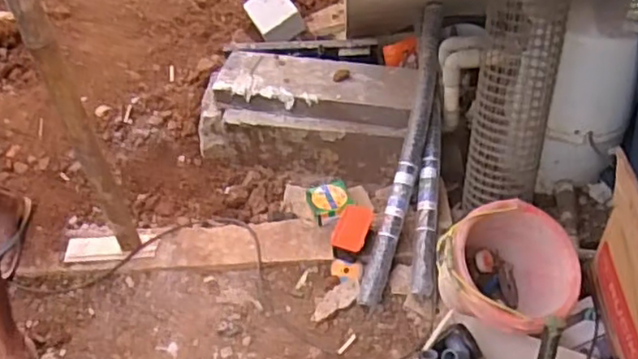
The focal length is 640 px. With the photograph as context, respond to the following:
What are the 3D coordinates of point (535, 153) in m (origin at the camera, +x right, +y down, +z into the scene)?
(0.508, -0.060, 1.501)

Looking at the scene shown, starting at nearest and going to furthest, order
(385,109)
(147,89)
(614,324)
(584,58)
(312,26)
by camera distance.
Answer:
1. (614,324)
2. (584,58)
3. (385,109)
4. (147,89)
5. (312,26)

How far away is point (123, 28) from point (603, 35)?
1.430 m

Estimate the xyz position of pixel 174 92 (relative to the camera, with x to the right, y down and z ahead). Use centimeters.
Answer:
(-42.6, -25.4, 187.7)

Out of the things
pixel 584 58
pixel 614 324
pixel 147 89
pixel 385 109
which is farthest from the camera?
pixel 147 89

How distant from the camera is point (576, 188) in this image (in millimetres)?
1607

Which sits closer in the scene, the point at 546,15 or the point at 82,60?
the point at 546,15

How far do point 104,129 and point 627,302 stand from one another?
1.377 m

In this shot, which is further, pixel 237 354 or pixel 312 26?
pixel 312 26

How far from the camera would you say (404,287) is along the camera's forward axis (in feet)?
4.912

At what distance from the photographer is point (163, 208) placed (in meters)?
1.675

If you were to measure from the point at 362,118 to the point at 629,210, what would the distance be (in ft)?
2.448

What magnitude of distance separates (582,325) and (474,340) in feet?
0.855

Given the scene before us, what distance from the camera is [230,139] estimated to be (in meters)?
1.723

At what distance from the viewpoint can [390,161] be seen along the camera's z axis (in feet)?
5.514

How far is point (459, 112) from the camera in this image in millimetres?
1657

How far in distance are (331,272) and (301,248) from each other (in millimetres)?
97

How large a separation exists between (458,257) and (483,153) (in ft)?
1.152

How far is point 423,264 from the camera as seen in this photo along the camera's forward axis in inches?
58.99

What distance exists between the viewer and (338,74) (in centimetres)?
167.0

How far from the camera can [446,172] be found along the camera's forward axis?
5.543 feet

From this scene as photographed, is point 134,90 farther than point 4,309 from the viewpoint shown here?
Yes

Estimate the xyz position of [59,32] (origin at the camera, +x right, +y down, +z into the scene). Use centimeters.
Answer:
(-82.2, -46.5, 202.6)
